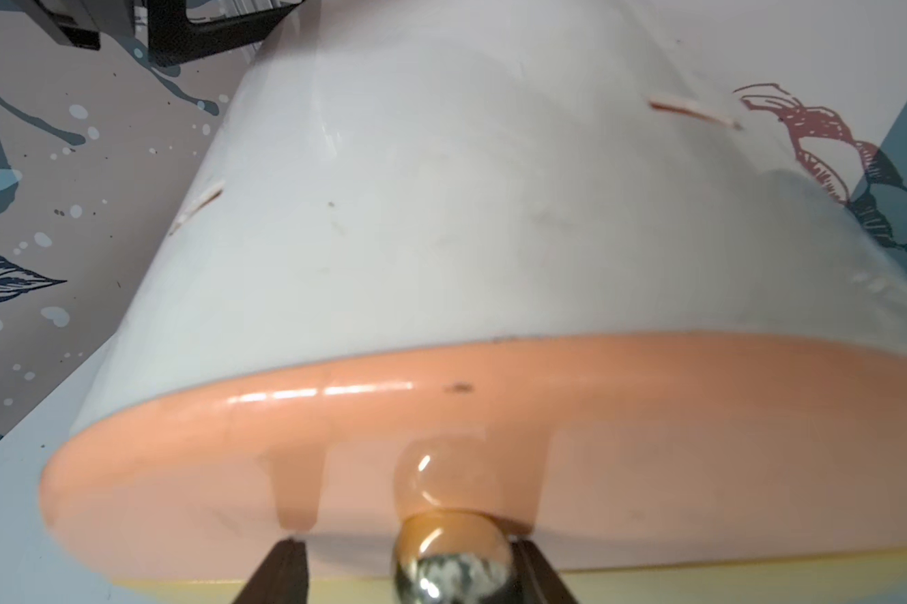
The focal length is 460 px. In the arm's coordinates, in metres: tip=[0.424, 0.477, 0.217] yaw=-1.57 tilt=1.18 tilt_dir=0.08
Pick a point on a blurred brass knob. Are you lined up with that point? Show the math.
Blurred brass knob: at (452, 579)
Going straight down, the gripper lands at: (401, 562)
Offset right in the picture ≈ 0.012 m
Offset up in the picture ≈ -0.006 m
Picture right, in the arm's axes = (cos(yaw), sin(yaw)) = (cos(-1.57), sin(-1.57)) = (0.001, -1.000)
Picture up, in the arm's axes = (-sin(yaw), cos(yaw)) = (1.000, 0.001)
Move = offset right × picture right + offset up × picture up = 0.012 × (0.001, -1.000) + (-0.006) × (1.000, 0.001) = (-0.006, -0.012) m
New position = tip + move = (0.424, 0.477) + (-0.006, -0.012) = (0.418, 0.465) m
Distance to move = √((-0.006)² + (-0.012)²) = 0.013 m
Lined up (within 0.02 m)? 0.013 < 0.02, so yes
